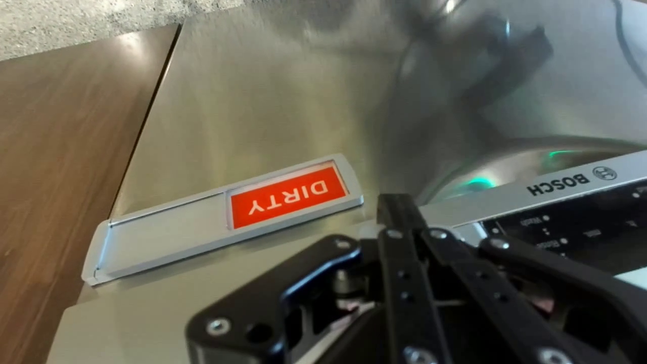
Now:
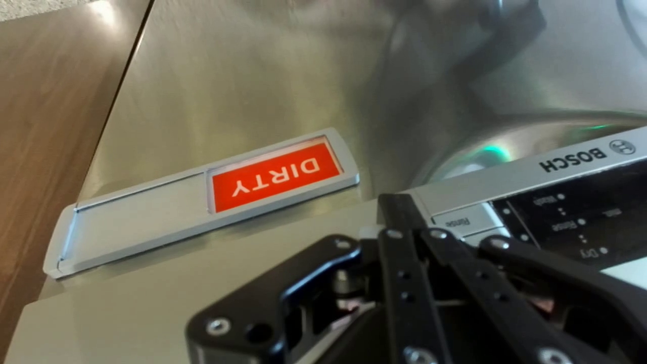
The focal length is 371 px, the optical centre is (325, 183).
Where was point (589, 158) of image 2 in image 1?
[573, 183]
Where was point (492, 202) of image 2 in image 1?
[483, 222]
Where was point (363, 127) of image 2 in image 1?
[368, 153]
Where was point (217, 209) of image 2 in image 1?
[235, 226]
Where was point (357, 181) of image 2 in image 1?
[361, 202]
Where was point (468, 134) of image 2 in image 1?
[464, 160]
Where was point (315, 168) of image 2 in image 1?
[324, 189]
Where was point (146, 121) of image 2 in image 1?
[171, 146]
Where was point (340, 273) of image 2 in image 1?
on the gripper
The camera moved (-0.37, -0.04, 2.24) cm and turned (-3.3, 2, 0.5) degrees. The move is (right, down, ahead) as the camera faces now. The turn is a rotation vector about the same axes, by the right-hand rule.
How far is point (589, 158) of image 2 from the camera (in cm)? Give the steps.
Match in image 1: (573, 183)
Lens distortion: small
Corrected for the turn = (573, 183) rotated by (3.3, -2, -0.5) degrees = (555, 160)
Parallax in x = 555 − 589 = -34 px
Pixels from centre = 555 − 325 = 230 px
Depth = (focal length × move right − pixels from centre × move ahead) / parallax = (371 × (-0.37) − 230 × 2.24) / (-34) = (-137.27 − 515.2) / (-34) = -652.47 / (-34) = 19.2 cm
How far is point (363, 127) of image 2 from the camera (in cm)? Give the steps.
Match in image 1: (368, 153)
Lens distortion: small
Corrected for the turn = (368, 153) rotated by (3.3, -2, -0.5) degrees = (355, 131)
Parallax in x = 355 − 363 = -8 px, too small to triangulate
Estimated depth ≈ 25.0 cm
